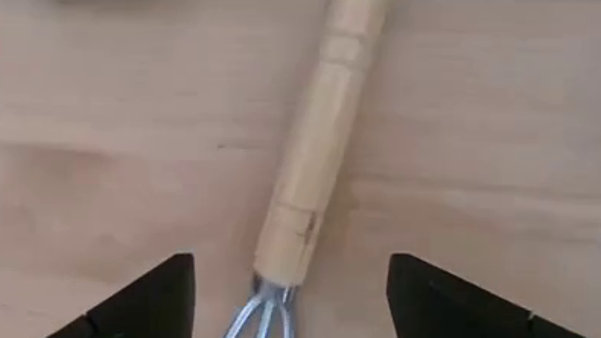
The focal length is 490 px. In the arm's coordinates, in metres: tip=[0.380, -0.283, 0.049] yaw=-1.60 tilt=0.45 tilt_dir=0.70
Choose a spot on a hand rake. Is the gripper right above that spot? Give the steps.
Hand rake: at (295, 206)
Where the gripper would land: (332, 251)
Offset right in the picture ~ -0.009 m
Offset up in the picture ~ 0.015 m
Picture right, in the arm's axes = (cos(yaw), sin(yaw)) = (cos(-1.60), sin(-1.60)) = (-0.029, -1.000)
Picture up, in the arm's axes = (-sin(yaw), cos(yaw)) = (1.000, -0.029)
Move = offset right * picture right + offset up * picture up = -0.009 * (-0.029, -1.000) + 0.015 * (1.000, -0.029) = (0.015, 0.009) m
Goal = tip + move = (0.380, -0.283) + (0.015, 0.009) = (0.395, -0.274) m
Distance to move = sqrt(0.015**2 + 0.009**2) = 0.017 m
Lined up (within 0.02 m)? 0.017 < 0.02, so yes
